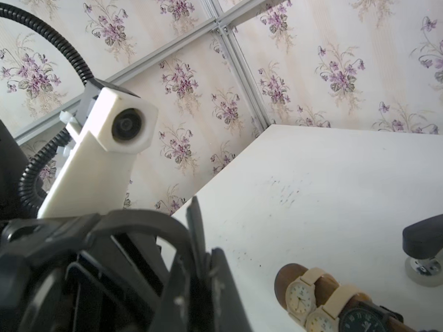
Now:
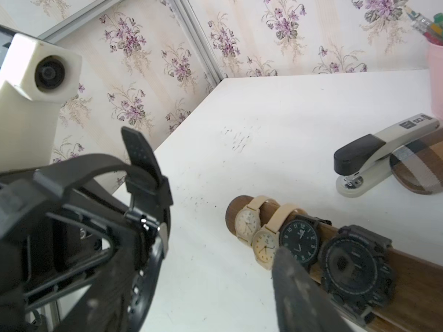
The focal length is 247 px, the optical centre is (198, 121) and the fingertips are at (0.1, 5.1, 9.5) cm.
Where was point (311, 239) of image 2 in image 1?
out of view
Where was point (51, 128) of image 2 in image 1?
[123, 177]
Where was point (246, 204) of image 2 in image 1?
[299, 275]
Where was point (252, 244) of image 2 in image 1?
[306, 325]
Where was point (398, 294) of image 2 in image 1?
out of view
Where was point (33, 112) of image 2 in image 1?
[108, 161]
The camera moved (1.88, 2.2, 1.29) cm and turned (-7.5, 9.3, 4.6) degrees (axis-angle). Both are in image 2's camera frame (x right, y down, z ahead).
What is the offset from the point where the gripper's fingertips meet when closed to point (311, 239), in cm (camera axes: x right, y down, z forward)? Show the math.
Same point in image 1: out of view, so can't triangulate
Depth: about 24.0 cm
Right of the camera: about 10.9 cm
Down from the camera: about 10.7 cm
From the fingertips = (right, down, depth) - fingertips = (10.9, 10.7, 24.0) - (0.1, 5.1, 9.5) = (10.8, 5.6, 14.5) cm
If I closed now, would that point be between the fingertips? no
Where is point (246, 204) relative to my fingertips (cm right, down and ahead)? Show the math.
Same point in image 1: (299, 275)
Lens distortion: small, but non-square pixels can throw off triangulation
Depth: about 30.4 cm
Right of the camera: about 5.9 cm
Down from the camera: about 9.6 cm
From the fingertips = (right, down, depth) - fingertips = (5.9, 9.6, 30.4) - (0.1, 5.1, 9.5) = (5.8, 4.5, 20.9) cm
If I closed now, would that point be between the fingertips? no
